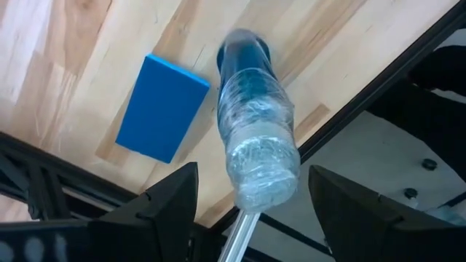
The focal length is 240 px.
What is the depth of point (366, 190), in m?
0.078
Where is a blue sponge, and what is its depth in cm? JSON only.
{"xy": [169, 91], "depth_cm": 22.8}
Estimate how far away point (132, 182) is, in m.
0.299
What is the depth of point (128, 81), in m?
0.231
